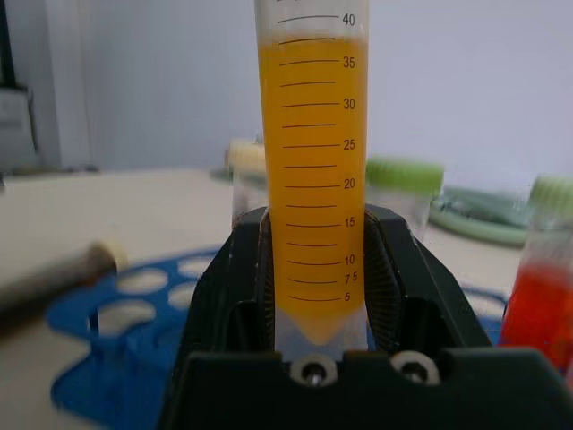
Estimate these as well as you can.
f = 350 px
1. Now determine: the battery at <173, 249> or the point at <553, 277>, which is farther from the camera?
No battery visible
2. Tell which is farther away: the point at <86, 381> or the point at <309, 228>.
The point at <86, 381>
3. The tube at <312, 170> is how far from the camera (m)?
Around 0.08 m
